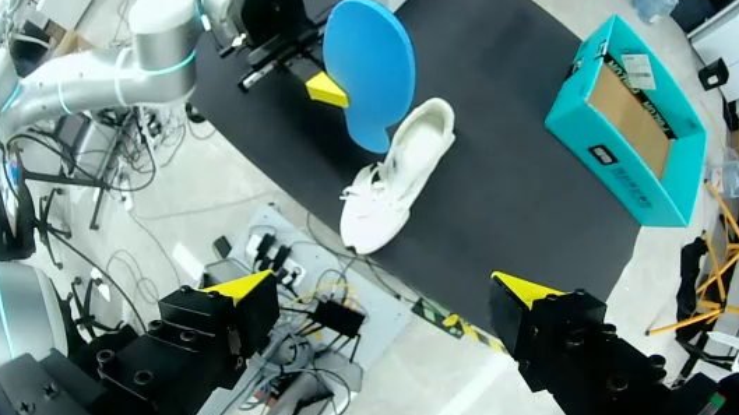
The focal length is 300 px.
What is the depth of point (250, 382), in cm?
74.1
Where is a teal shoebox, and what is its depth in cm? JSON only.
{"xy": [620, 115], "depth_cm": 55.2}
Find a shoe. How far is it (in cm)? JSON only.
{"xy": [380, 196], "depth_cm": 45.3}
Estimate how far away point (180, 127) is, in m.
1.317
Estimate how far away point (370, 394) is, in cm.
117.5
